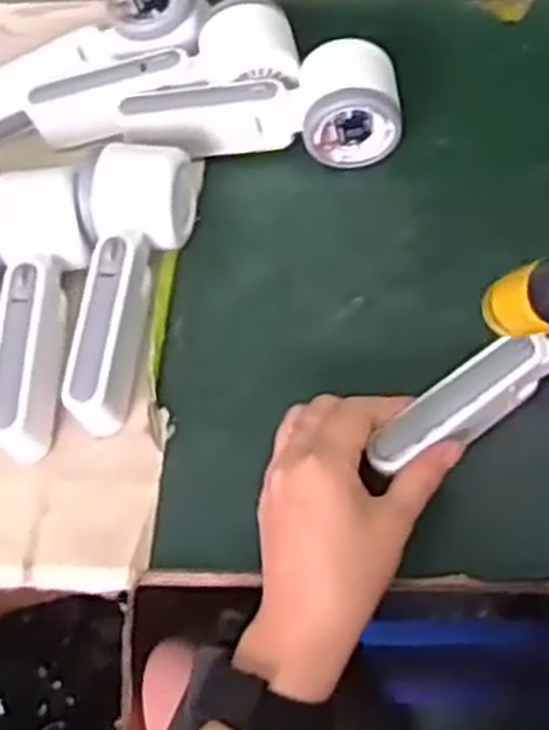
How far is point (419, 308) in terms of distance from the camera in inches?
20.70

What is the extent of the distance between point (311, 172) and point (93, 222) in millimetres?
136

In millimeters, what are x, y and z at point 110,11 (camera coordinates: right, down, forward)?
(-100, -218, 593)

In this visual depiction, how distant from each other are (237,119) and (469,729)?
2.479ft

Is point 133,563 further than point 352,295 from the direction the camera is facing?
No

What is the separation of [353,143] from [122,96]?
140 millimetres

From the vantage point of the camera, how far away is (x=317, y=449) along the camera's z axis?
1.370 ft

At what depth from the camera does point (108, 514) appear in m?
0.486

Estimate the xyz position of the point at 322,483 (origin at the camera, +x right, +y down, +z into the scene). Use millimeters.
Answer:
(21, 52, 407)

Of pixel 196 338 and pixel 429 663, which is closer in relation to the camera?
pixel 196 338

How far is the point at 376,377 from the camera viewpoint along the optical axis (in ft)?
1.697

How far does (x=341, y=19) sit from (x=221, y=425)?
278 millimetres

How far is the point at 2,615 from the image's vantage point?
1.041m

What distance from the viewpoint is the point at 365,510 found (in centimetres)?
40.9

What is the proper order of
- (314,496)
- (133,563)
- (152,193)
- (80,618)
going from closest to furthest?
1. (314,496)
2. (133,563)
3. (152,193)
4. (80,618)

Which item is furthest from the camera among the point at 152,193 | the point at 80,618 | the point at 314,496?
the point at 80,618

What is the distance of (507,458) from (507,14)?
1.042ft

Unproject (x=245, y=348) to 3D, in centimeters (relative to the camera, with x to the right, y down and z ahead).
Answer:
(-1.6, -0.9, 52.0)

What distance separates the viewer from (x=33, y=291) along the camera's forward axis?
1.656 ft

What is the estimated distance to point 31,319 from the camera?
500mm

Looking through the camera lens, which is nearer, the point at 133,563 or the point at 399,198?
the point at 133,563

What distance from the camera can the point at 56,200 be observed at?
1.718ft

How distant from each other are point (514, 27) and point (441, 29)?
0.166ft
